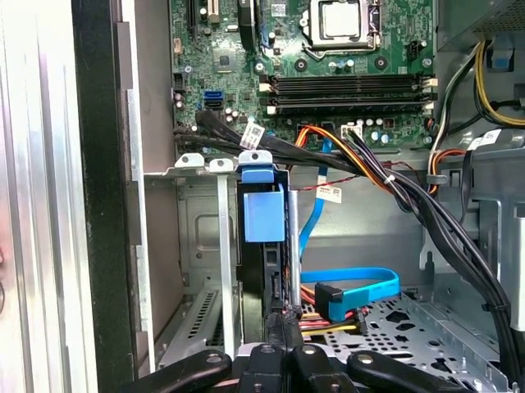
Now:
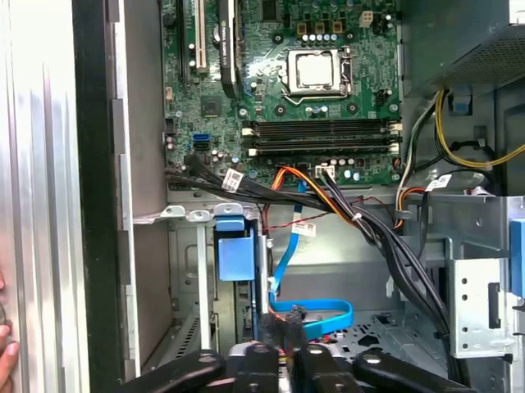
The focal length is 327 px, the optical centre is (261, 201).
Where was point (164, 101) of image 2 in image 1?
[172, 54]
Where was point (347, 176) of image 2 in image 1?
[374, 138]
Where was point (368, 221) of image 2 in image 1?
[402, 184]
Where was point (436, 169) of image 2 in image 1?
[471, 132]
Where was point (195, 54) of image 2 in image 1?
[207, 1]
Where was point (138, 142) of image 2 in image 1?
[145, 93]
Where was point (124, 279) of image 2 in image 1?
[133, 239]
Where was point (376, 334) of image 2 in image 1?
[405, 310]
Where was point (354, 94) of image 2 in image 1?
[383, 47]
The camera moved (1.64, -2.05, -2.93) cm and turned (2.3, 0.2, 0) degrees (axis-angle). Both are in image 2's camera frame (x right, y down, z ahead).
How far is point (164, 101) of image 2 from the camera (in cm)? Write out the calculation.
In image 1: (172, 54)
Lens distortion: small
Corrected for the turn = (172, 54) rotated by (-2.3, -0.2, 0) degrees = (172, 69)
Shift in y = 69 - 101 = -32 px
Pixels from centre = 69 - 201 = -132 px
Depth = (focal length × move down - pixels from centre × move ahead) / shift = (327 × (-2.05) - (-132) × (-2.93)) / (-32) = (-670.35 - 386.76) / (-32) = -1057.11 / (-32) = 33.0 cm
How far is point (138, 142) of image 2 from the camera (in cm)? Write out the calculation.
In image 1: (145, 93)
Lens distortion: small
Corrected for the turn = (145, 93) rotated by (-2.3, -0.2, 0) degrees = (145, 107)
Shift in y = 107 - 142 = -35 px
Pixels from centre = 107 - 201 = -94 px
Depth = (focal length × move down - pixels from centre × move ahead) / shift = (327 × (-2.05) - (-94) × (-2.93)) / (-35) = (-670.35 - 275.42) / (-35) = -945.77 / (-35) = 27.0 cm
